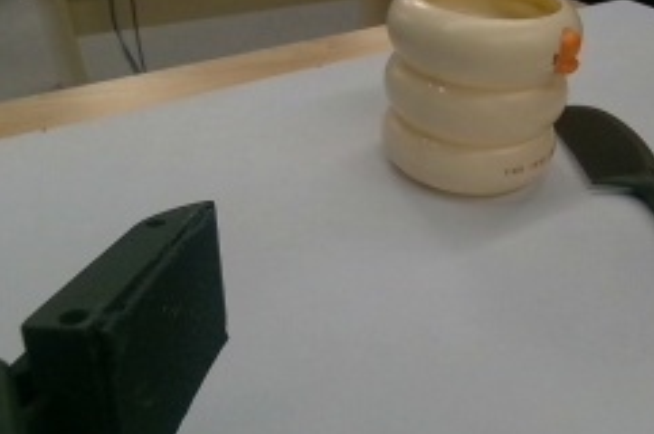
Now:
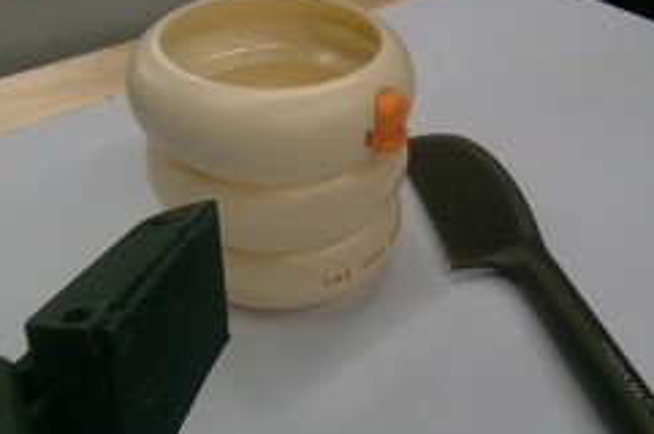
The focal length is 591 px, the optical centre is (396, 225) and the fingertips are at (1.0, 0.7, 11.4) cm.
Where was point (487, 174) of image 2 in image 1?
[618, 131]
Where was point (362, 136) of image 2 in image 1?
[551, 57]
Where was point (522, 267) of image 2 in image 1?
[648, 185]
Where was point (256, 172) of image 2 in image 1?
[474, 76]
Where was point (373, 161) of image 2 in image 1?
[551, 82]
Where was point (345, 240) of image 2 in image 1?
[523, 143]
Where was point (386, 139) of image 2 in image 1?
[565, 63]
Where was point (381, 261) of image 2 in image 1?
[541, 170]
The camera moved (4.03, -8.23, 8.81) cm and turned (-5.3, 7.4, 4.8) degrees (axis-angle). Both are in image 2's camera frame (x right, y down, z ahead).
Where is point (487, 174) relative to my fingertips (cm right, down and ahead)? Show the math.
Same point in image 1: (618, 131)
Lens distortion: small
Without the rotation = (618, 131) rotated by (5.3, -7.4, -4.8) degrees = (527, 64)
Disparity in y = 64 - 174 = -110 px
Pixels from centre = 64 - 225 = -161 px
Depth = (focal length * move down - pixels from centre * move ahead) / disparity = (591 * (-8.23) - (-161) * 8.81) / (-110) = (-4863.93 - (-1418.41)) / (-110) = -3445.52 / (-110) = 31.3 cm
Right of the camera = (x - centre x) * depth / focal length = (487 - 396) * 31.3 / 591 = 4.8 cm
Down from the camera = (y - centre y) * depth / focal length = (174 - 225) * 31.3 / 591 = -2.7 cm
From the fingertips = (right, down, depth) - fingertips = (4.8, -2.7, 31.3) - (1.0, 0.7, 11.4) = (3.8, -3.4, 19.9) cm
If I closed now, would that point be between the fingertips? no
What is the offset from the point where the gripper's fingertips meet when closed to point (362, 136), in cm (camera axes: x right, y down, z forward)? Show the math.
Same point in image 1: (551, 57)
Lens distortion: small
Without the rotation = (551, 57) rotated by (5.3, -7.4, -4.8) degrees = (458, -8)
Disparity in y = -8 - 136 = -144 px
Pixels from centre = -8 - 225 = -233 px
Depth = (focal length * move down - pixels from centre * move ahead) / disparity = (591 * (-8.23) - (-233) * 8.81) / (-144) = (-4863.93 - (-2052.73)) / (-144) = -2811.2 / (-144) = 19.5 cm
Right of the camera = (x - centre x) * depth / focal length = (362 - 396) * 19.5 / 591 = -1.1 cm
Down from the camera = (y - centre y) * depth / focal length = (136 - 225) * 19.5 / 591 = -2.9 cm
From the fingertips = (right, down, depth) - fingertips = (-1.1, -2.9, 19.5) - (1.0, 0.7, 11.4) = (-2.1, -3.6, 8.1) cm
If I closed now, would that point be between the fingertips? no
